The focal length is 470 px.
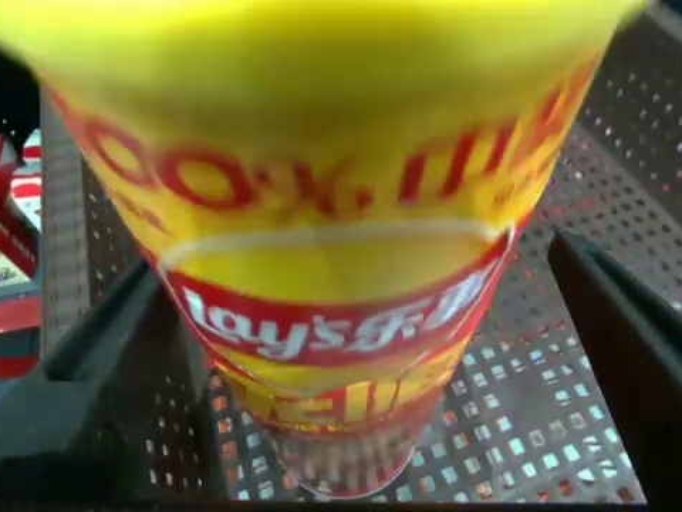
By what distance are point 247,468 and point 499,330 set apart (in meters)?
0.138

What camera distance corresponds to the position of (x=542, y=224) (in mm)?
275

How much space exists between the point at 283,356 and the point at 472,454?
0.165m

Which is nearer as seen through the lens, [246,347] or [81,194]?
[246,347]

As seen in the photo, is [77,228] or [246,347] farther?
[77,228]

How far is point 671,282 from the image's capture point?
0.248 m

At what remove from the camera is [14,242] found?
1.778 feet

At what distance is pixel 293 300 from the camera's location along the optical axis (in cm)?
6.1

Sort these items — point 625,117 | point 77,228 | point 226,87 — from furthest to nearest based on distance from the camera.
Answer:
1. point 625,117
2. point 77,228
3. point 226,87

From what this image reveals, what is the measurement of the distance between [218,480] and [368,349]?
0.534ft

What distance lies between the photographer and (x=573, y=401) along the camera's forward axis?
0.716 ft

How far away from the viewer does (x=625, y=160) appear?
0.282m

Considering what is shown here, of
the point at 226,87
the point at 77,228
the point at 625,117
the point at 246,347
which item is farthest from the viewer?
the point at 625,117

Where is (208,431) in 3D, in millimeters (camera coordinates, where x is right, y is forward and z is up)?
(-61, 211, -80)

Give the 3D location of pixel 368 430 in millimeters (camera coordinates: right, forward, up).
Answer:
(6, 108, -41)

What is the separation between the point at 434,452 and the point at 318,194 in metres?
0.190

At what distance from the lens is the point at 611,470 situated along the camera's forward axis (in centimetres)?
20.2

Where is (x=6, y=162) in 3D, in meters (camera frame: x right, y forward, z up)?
(-0.385, 0.530, 0.107)

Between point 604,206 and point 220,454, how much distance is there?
0.252 m

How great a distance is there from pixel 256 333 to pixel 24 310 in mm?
637

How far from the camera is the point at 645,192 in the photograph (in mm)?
274

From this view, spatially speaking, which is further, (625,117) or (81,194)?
(625,117)

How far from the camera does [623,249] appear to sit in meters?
0.263
